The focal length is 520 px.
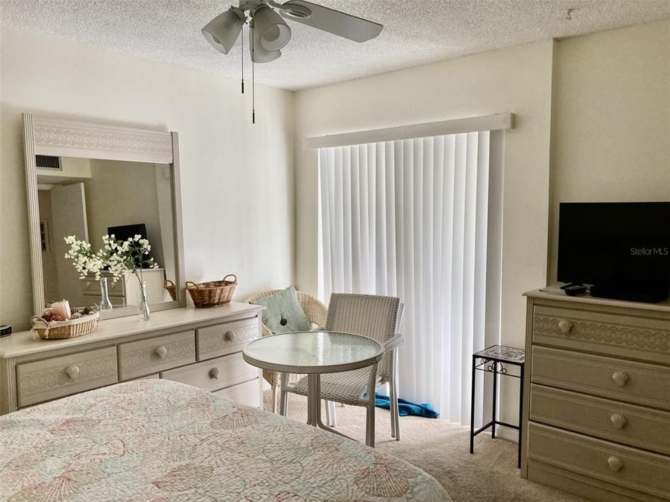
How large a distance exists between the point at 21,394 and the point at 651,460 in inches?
117

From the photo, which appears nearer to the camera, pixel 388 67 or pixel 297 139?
pixel 388 67

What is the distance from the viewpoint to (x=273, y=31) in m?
2.08

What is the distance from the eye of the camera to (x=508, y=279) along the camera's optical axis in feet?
10.9

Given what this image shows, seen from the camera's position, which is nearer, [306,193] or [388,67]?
[388,67]

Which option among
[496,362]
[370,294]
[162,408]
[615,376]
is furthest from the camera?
[370,294]

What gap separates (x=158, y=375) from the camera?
3008mm

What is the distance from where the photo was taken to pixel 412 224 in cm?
379

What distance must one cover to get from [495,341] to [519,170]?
111 centimetres

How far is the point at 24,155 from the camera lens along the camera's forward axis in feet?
9.34

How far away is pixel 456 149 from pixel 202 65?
5.92 feet

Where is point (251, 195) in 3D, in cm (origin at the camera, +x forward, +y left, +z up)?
(412, 65, 44)

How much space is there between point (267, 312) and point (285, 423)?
7.17ft

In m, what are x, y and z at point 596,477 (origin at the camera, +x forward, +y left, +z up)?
(2.63, -1.31, -1.14)

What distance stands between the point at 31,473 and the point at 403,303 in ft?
8.60

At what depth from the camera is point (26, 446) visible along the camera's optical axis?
1.60 metres

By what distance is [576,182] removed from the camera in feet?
10.2

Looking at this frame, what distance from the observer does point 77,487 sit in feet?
4.48

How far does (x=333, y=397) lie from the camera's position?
2898mm

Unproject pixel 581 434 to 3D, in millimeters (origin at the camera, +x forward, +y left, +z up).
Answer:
(2666, -1253, -931)

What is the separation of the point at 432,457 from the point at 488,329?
2.98ft

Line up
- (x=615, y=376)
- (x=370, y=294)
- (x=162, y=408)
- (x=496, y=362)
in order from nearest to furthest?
(x=162, y=408), (x=615, y=376), (x=496, y=362), (x=370, y=294)
